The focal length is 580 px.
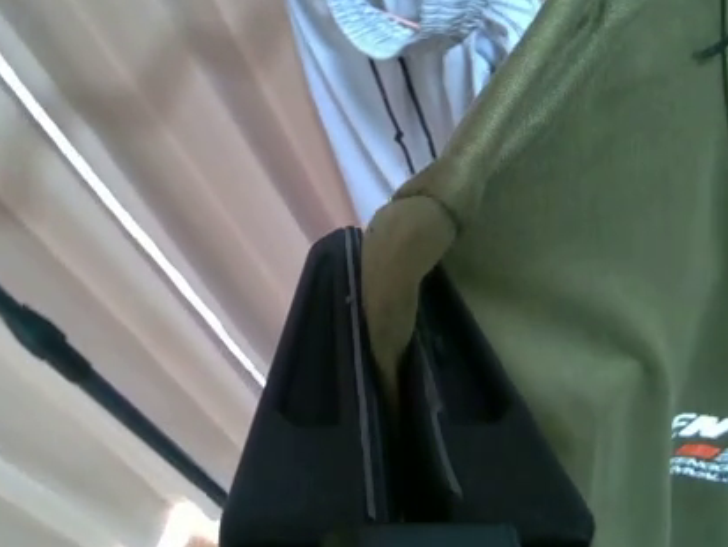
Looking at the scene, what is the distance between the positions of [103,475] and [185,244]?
1.514 feet

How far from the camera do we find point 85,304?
763 mm

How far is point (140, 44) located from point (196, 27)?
2.64 inches

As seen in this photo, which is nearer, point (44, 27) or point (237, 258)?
point (44, 27)

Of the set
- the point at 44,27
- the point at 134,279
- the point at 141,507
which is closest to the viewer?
the point at 44,27

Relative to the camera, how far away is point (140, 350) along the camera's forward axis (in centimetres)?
84.5

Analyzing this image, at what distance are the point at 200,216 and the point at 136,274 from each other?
0.388 ft

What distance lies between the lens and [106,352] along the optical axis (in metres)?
0.82

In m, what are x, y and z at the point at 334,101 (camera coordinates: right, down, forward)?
(-0.040, -0.221, 0.737)

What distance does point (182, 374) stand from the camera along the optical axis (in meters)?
0.91

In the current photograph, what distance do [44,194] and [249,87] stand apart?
278 mm

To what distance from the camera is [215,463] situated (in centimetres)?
107.4

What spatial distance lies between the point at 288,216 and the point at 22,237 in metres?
0.35

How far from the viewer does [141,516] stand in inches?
41.95

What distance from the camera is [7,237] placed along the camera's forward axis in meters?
0.67

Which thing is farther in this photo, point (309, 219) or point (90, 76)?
point (309, 219)

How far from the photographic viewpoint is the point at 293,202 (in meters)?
0.84

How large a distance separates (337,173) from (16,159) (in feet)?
1.37

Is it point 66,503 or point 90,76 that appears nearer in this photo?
point 90,76

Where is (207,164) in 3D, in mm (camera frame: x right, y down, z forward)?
(-205, -142, 740)

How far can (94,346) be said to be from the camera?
808 mm

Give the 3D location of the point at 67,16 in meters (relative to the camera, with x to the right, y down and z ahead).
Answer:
(-0.308, -0.267, 0.577)

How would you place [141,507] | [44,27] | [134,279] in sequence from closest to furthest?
[44,27] → [134,279] → [141,507]
